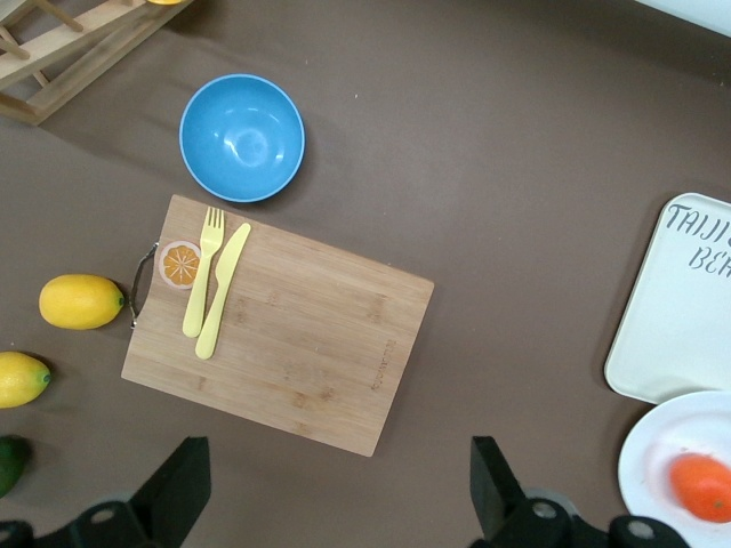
**I want to know how far the cutting board located at (310, 344) is from the camera.**
about 54.6 cm

**i need the depth for the blue bowl located at (242, 137)**
about 51.8 cm

**How distant is the blue bowl located at (242, 137) from the spot at (434, 138)?**
about 22.9 cm

**Tell me how far into the scene the spot at (292, 525) sits, measured from the camera.**
about 58.6 cm

**Please determine how far apart the yellow fork located at (202, 273) and the cutting board located at (310, 344) are.**
about 15.4 cm

**Checking: how far is the lemon located at (80, 301) from my camera right now?**
about 49.6 cm

**How far from the camera would you say the spot at (384, 33) is?**
about 52.2 cm

**Guess how far the yellow fork located at (202, 273) is from the lens.**
about 52.7 cm

